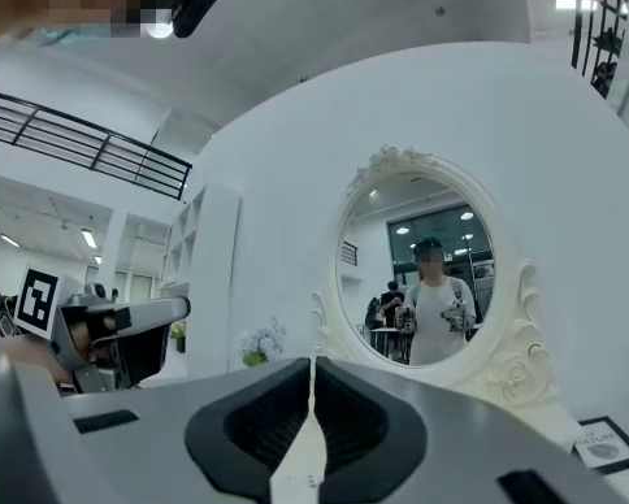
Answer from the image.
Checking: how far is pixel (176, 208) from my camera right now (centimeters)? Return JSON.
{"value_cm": 274.9}
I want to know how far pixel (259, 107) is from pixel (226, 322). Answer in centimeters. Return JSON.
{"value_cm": 192.8}
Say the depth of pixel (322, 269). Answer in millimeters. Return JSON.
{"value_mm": 656}
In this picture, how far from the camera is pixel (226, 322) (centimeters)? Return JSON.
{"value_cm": 103.2}
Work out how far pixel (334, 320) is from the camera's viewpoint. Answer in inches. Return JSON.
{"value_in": 22.6}
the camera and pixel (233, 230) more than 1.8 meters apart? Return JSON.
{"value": false}
